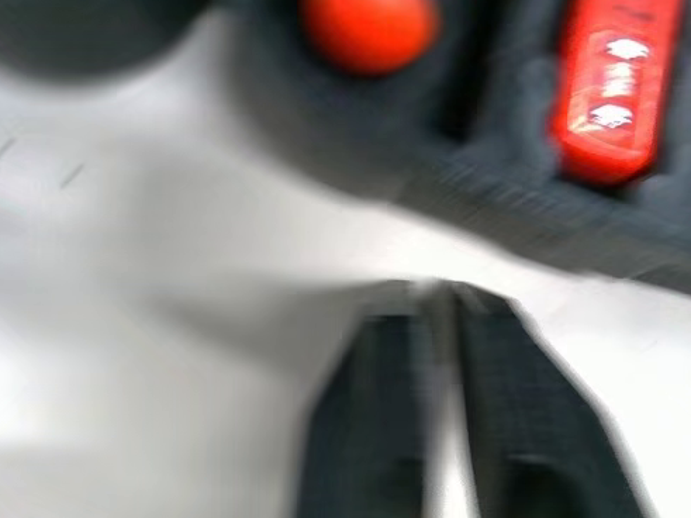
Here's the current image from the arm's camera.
Prompt: Checking: how far is the spot at pixel (170, 517) from my camera right now?
Response: 9.4 centimeters

Prompt: Measure the straight-line distance from the spot at pixel (455, 239) to the spot at pixel (207, 238).
Response: 4.7 centimeters

Prompt: Would the spot at pixel (455, 239) be more than 20 centimeters from the camera in this shot?
Response: no

Prompt: What is the distance between the spot at pixel (176, 420) and the spot at pixel (292, 232), measured point to point?
Response: 3.9 centimeters

Prompt: Give the 3D distance separating the spot at pixel (170, 517) and the spot at pixel (479, 40).
Response: 9.7 centimeters

